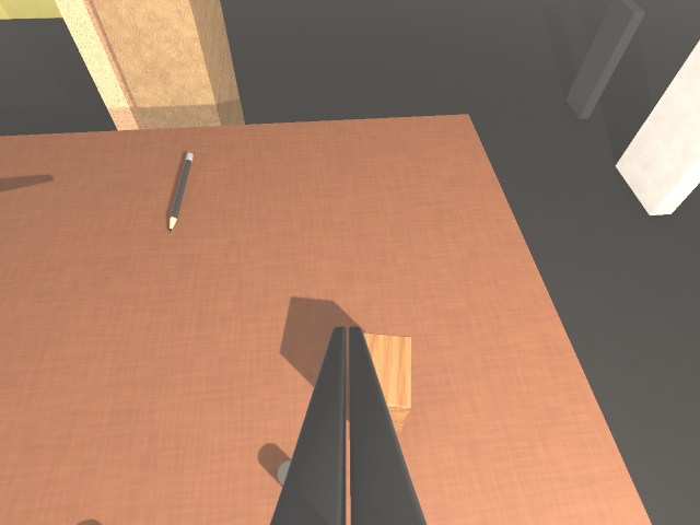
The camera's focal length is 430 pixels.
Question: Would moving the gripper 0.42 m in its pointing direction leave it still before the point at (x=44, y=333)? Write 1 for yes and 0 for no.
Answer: 0

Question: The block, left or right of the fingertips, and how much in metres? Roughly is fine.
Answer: 0.03 right

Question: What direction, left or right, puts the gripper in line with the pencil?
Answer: left

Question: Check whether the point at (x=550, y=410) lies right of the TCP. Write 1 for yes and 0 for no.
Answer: 1

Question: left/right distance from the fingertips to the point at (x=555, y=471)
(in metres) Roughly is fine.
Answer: 0.16 right

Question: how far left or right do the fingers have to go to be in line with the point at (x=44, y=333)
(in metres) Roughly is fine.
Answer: 0.27 left

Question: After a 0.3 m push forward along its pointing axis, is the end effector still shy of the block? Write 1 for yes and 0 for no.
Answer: 0

